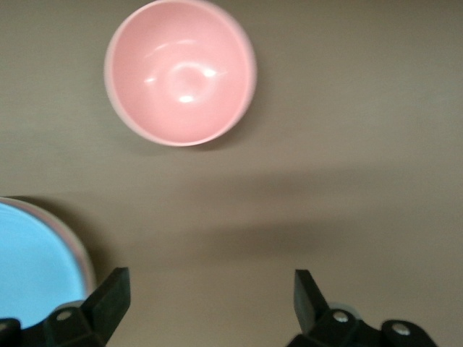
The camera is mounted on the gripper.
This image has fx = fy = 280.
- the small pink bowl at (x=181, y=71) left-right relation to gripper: left
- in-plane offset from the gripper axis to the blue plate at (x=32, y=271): left: 21.1 centimetres, down: 6.4 centimetres
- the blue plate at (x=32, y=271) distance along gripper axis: 14.0 centimetres
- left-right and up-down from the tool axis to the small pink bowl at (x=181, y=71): left: 4.4 centimetres, up: 15.5 centimetres
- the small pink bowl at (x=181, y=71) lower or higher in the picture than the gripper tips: higher
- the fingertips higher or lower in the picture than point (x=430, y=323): higher
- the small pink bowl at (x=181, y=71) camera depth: 30.3 centimetres
